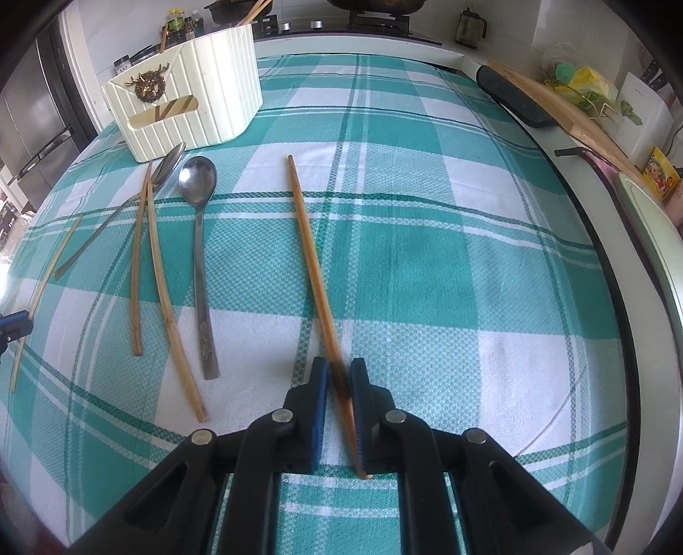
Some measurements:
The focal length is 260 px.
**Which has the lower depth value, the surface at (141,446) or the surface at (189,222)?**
surface at (141,446)

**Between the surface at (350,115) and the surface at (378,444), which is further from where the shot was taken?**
surface at (350,115)

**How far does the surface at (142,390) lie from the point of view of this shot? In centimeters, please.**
11.7

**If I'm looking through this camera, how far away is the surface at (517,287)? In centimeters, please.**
14.8

